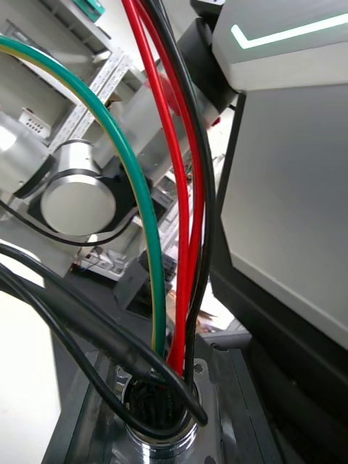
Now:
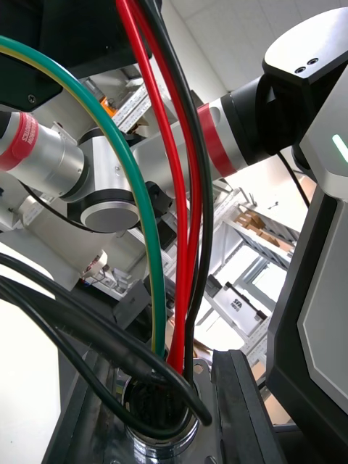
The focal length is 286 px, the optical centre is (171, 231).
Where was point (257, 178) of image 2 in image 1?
hidden
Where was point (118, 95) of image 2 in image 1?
[86, 72]
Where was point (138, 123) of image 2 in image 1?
[110, 100]
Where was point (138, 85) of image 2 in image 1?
[105, 59]
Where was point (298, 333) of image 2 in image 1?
[221, 231]
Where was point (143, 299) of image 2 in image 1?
[140, 275]
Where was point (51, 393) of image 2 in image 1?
[44, 361]
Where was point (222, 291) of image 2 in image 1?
hidden
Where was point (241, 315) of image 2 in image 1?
hidden
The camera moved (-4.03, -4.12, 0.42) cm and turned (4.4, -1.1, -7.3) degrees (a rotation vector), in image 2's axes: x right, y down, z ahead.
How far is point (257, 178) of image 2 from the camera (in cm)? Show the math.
Same point in image 1: hidden, so can't triangulate
Depth by eye ≈ 339.9 cm
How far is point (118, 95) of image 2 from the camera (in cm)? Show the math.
Same point in image 1: (86, 72)
Lens distortion: small
Corrected for the turn = (86, 72) rotated by (-4.4, 1.1, 7.3) degrees = (114, 92)
Disparity in x = 114 − 118 = -4 px, too small to triangulate
Depth by eye ≈ 253.8 cm
